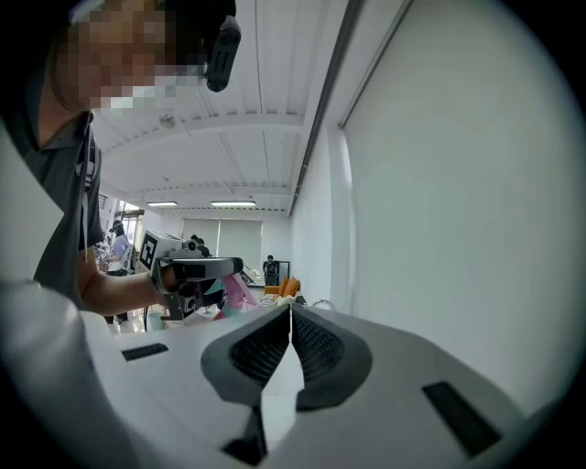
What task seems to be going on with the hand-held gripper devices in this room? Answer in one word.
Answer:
Demonstration
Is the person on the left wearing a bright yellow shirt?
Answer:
No, it's a dark shirt.
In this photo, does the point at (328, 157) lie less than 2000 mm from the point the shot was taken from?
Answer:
yes
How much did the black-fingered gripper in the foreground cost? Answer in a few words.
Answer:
Can't tell from the photo.
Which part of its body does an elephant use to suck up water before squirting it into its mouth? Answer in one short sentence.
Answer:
An elephant uses its trunk.
